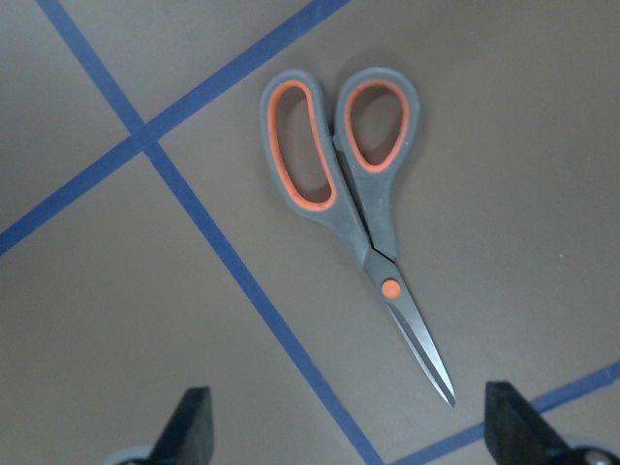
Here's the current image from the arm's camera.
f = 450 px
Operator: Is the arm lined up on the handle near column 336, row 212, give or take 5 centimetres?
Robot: nope
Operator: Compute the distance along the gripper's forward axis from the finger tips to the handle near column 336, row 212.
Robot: ~7.3 centimetres
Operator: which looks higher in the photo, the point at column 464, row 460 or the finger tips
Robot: the finger tips
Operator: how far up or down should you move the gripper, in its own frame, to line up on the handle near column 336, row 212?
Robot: up: 6.1 centimetres
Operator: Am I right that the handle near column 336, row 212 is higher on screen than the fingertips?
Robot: yep
